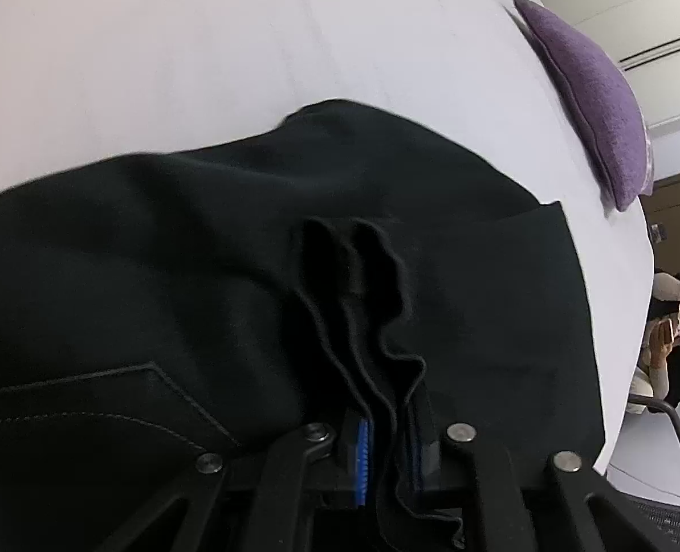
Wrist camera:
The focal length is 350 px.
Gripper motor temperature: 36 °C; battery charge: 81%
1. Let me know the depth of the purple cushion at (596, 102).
42.6 centimeters
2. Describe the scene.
A black gripper is pinching a fold of a dark garment with visible stitching, which is spread over a white surface. A purple cushion lies near the upper right edge. Part of a person is visible in the background at the right.
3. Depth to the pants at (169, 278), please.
9.4 centimeters
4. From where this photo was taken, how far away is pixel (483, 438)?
7.4 centimeters
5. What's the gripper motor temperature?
The gripper motor temperature is 36 °C.
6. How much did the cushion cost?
I can't tell the cushion's price from the photo.
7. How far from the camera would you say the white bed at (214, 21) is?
14.0 centimeters
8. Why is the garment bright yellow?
The garment isn't yellow; it's black or very dark.
